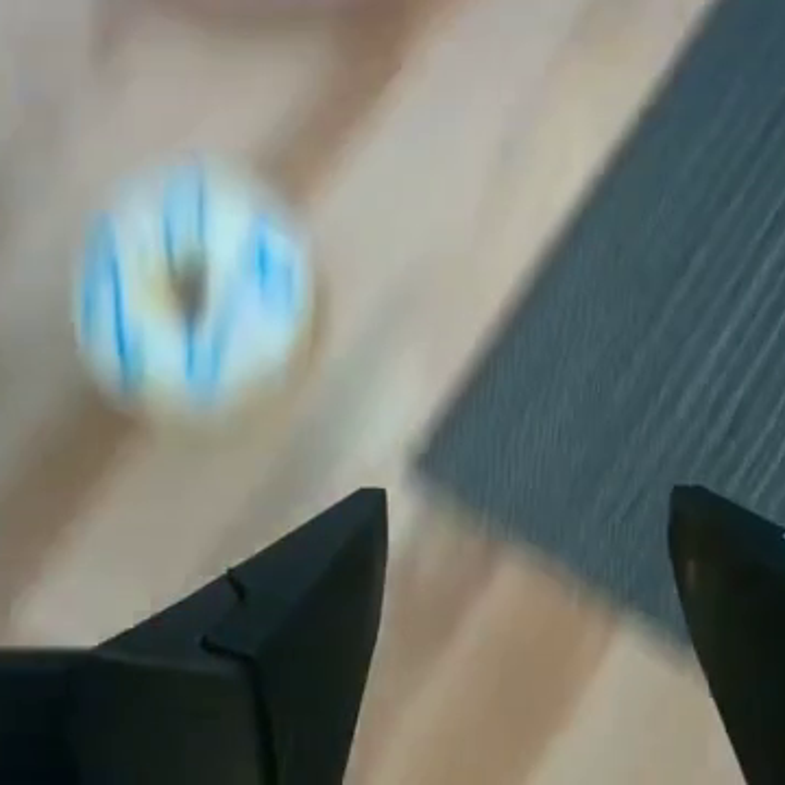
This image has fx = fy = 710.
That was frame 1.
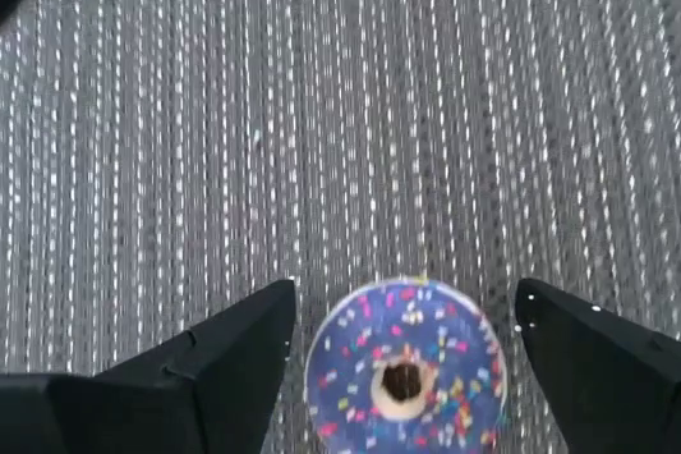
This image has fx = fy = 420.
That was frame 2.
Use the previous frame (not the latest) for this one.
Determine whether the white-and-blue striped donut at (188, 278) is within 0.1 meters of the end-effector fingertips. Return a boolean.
False
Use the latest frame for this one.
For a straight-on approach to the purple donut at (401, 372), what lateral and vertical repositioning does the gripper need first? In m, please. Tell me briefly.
Go 0.003 meters left and 0.012 meters down.
